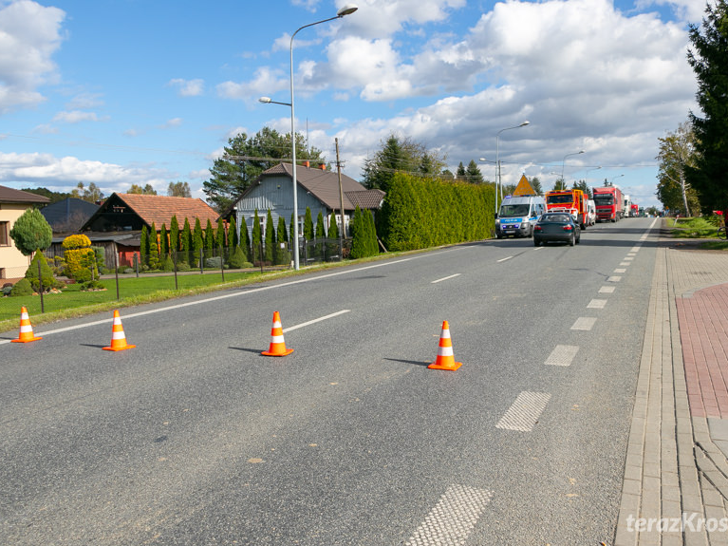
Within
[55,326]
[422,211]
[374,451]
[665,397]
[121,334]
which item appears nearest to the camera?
[374,451]

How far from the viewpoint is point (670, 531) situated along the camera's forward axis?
3256 millimetres

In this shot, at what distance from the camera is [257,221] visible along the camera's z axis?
4422 cm

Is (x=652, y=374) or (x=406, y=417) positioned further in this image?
(x=652, y=374)

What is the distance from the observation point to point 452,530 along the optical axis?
3.27 meters

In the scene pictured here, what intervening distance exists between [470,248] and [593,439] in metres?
25.5

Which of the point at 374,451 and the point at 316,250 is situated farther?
the point at 316,250

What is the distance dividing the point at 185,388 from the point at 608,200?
212 ft

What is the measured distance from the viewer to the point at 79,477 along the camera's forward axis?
13.2 ft

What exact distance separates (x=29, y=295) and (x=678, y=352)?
2658 centimetres

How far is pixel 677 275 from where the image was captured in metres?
15.4

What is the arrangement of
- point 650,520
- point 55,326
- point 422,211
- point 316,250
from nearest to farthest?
point 650,520 < point 55,326 < point 316,250 < point 422,211

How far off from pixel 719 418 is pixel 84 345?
315 inches

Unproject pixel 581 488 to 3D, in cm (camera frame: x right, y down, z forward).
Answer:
(140, 139, 377)

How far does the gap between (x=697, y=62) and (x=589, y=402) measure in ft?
87.4

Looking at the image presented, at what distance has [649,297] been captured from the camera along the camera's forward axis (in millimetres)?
11890

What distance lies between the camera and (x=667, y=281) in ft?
47.1

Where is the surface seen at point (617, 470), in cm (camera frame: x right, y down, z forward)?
(175, 136, 402)

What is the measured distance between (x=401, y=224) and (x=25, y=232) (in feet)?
76.1

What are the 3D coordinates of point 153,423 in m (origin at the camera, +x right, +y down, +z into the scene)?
(-1.79, 1.28, 5.08)

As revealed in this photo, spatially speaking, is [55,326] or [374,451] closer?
[374,451]

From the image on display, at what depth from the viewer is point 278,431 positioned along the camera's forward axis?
4.82 m

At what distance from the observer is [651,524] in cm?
333
